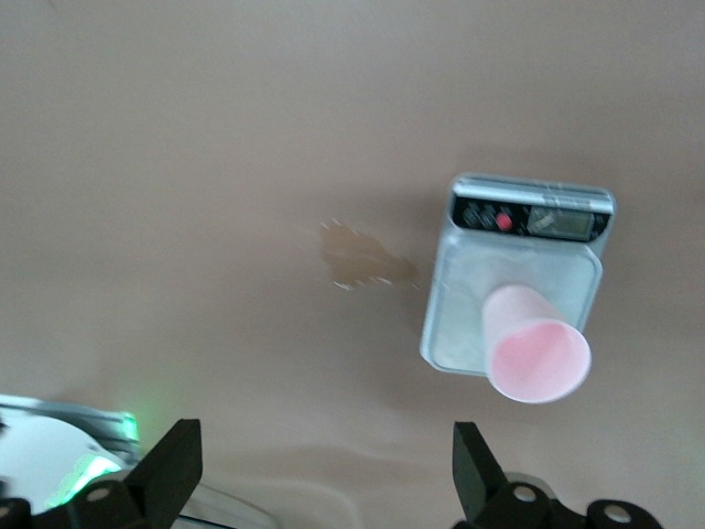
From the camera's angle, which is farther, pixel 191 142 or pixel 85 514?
pixel 191 142

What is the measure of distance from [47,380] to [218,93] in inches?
17.25

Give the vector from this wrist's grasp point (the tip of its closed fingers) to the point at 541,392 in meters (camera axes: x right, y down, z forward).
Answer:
(0.161, 0.038, 0.182)

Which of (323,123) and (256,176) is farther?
(256,176)

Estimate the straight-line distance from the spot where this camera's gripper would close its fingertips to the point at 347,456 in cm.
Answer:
42.8

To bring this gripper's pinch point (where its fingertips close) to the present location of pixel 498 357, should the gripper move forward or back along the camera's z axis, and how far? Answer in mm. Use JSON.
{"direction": "forward", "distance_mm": 179}

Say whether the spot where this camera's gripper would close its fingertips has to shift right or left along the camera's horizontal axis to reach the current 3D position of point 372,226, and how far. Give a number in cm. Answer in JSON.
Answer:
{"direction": "right", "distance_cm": 2.7}

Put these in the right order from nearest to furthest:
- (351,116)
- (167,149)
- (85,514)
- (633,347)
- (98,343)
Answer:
(85,514) → (351,116) → (167,149) → (633,347) → (98,343)

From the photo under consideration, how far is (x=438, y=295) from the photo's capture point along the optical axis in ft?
1.351

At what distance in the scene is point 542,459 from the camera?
524 millimetres

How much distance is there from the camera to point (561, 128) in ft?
1.208

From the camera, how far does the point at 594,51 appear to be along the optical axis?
0.342 meters

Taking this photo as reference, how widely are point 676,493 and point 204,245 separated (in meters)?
0.638

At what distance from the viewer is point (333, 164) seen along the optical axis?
40.0 cm

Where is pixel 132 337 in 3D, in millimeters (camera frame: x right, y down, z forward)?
(-265, 81, 504)

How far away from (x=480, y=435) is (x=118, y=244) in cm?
44.1

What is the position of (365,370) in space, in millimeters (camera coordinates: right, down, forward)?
(11, 117, 494)

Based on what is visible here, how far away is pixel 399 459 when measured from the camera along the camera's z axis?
0.546 m

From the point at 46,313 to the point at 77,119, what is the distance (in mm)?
240

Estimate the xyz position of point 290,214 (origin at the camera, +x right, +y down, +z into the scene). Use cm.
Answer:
(-6.5, -5.5, 42.4)

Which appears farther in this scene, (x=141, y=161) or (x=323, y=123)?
(x=141, y=161)

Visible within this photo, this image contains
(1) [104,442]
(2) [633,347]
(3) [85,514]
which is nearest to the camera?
(3) [85,514]

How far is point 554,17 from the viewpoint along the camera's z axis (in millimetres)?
336

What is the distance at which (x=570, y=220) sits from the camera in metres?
0.379

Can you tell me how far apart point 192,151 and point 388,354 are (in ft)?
0.963

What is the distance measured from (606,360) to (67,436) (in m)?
0.660

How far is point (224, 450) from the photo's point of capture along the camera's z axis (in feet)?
1.860
